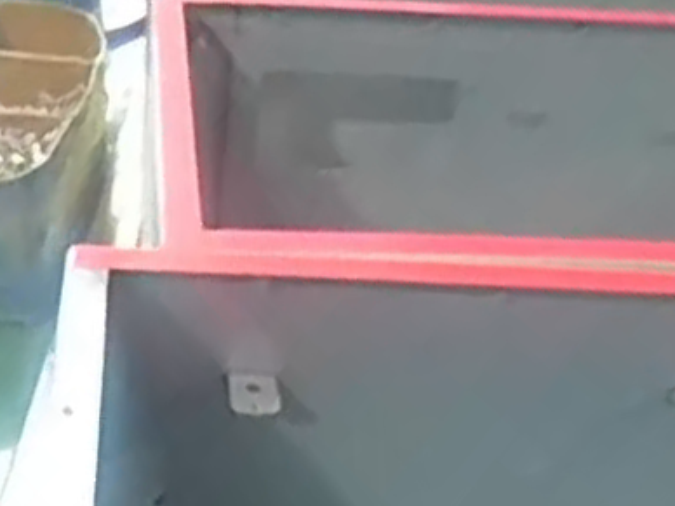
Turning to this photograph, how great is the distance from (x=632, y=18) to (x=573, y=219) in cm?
16.8

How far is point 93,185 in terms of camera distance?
3.474 ft

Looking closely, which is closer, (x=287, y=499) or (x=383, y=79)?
(x=287, y=499)

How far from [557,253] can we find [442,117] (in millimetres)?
341

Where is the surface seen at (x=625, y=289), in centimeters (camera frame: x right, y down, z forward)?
(11.3, 1.4, 51.5)

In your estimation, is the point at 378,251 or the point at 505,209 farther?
the point at 505,209

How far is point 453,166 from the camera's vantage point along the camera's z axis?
34.49 inches

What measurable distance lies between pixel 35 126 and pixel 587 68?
0.46m

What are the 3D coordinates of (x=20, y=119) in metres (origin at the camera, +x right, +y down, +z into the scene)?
(-0.262, -0.111, 1.032)

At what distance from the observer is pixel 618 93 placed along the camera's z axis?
82.6 cm

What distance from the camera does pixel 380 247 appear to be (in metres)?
0.52

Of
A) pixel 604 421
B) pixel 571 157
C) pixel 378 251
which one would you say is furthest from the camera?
pixel 571 157

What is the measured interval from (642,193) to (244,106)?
0.915ft

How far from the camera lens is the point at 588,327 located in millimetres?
534

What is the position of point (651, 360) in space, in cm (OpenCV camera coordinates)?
(13.1, 4.5, 54.9)

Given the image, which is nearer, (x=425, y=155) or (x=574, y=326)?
(x=574, y=326)

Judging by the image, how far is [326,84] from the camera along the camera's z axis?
0.83 meters

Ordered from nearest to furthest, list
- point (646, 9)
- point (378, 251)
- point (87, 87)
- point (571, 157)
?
point (378, 251), point (646, 9), point (571, 157), point (87, 87)

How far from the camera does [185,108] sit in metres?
0.61

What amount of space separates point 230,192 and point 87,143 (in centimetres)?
28.5

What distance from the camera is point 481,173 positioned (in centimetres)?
87.7

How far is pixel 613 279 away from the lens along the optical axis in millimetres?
513

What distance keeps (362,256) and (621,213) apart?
427 mm
